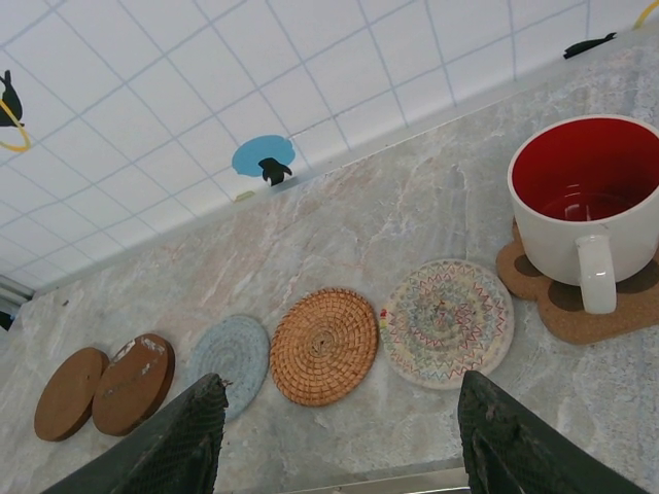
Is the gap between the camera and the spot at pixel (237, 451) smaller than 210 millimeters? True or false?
False

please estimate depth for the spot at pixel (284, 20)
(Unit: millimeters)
~402 millimeters

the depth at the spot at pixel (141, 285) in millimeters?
~555 millimeters

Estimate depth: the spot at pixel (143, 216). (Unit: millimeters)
~615 millimeters

